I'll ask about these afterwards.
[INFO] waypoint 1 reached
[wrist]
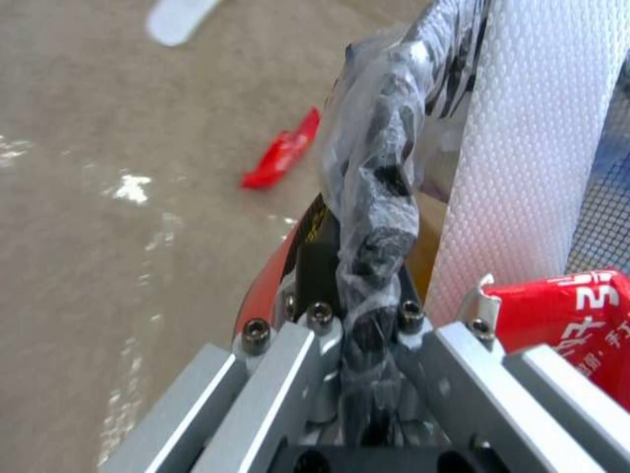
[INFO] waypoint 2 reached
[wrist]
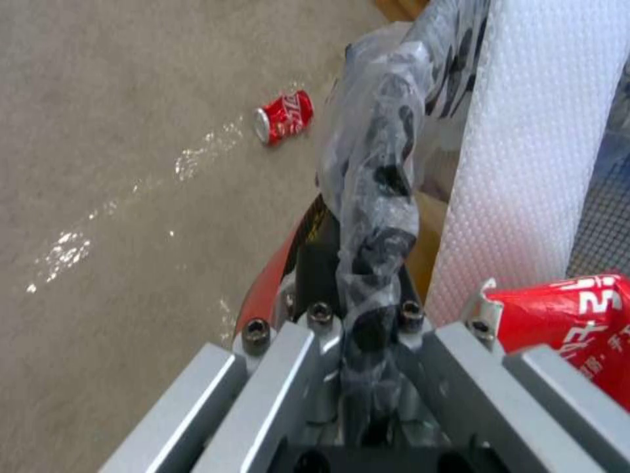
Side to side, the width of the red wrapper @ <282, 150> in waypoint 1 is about 5.9 centimetres.
